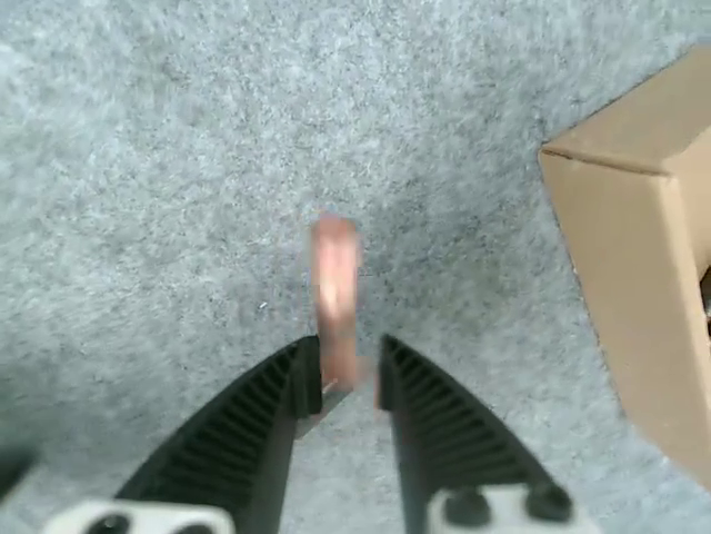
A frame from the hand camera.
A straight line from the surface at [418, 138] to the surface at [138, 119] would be 9.0 centimeters long.
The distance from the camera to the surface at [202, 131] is 16.1 centimeters.
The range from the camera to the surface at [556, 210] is 19.2 centimeters.
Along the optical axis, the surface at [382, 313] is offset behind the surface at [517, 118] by 3.1 centimeters.
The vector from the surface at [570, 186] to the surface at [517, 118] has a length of 3.1 centimeters.
